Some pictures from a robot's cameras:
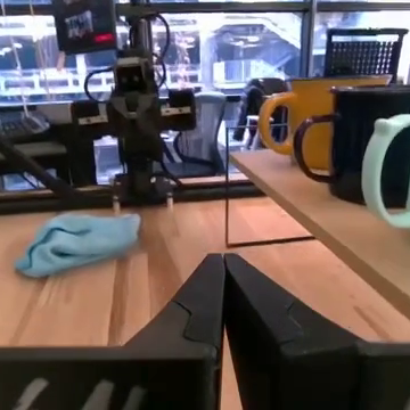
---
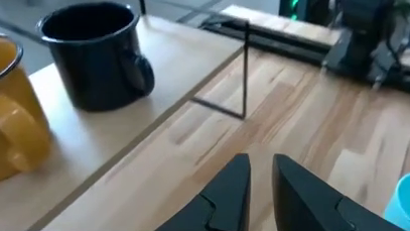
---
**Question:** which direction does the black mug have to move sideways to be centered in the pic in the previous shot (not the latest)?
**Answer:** Left.

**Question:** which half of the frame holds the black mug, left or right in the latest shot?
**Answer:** Left.

